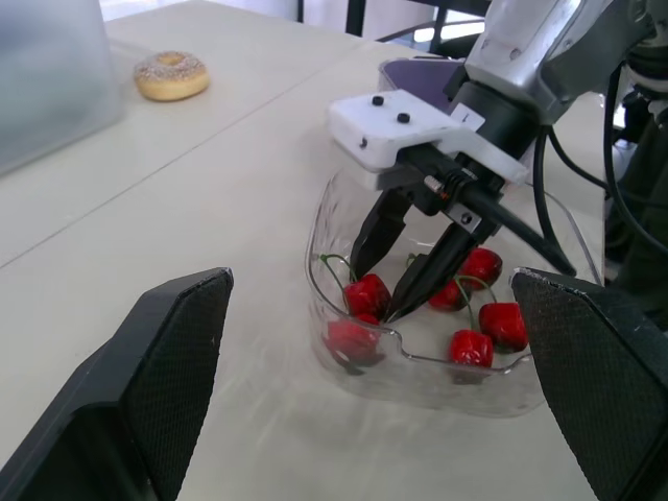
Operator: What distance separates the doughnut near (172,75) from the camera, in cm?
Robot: 47.3
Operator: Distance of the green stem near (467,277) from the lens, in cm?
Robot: 28.3
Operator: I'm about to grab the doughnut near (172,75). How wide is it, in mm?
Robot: 82
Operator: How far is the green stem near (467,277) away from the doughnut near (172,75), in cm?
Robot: 40.4
